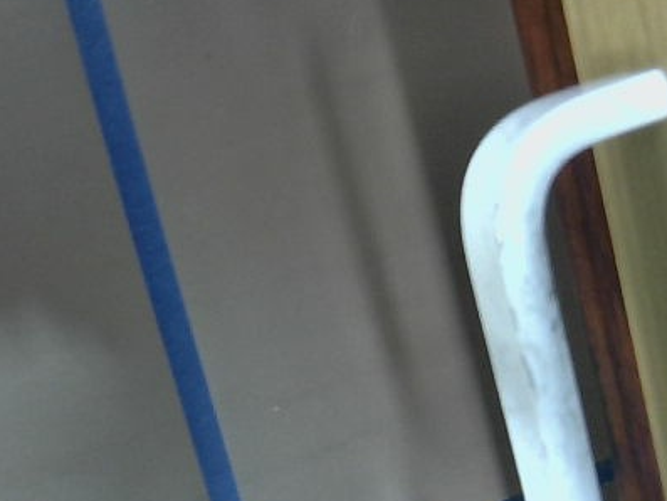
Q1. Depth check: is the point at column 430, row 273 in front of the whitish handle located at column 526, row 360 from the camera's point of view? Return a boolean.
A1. False

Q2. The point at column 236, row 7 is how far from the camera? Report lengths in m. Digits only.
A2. 0.248

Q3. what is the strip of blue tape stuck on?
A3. it's on a flat grey surface.

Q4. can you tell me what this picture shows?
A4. a close-up of a bent white bar that looks like a handle, over a grey surface with a blue strip, with reddish-brown and yellowish edges on the right.

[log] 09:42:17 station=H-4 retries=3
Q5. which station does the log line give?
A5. station H-4

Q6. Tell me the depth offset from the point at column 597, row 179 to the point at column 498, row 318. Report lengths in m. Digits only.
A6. -0.027

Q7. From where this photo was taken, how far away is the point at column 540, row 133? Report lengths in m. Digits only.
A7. 0.132

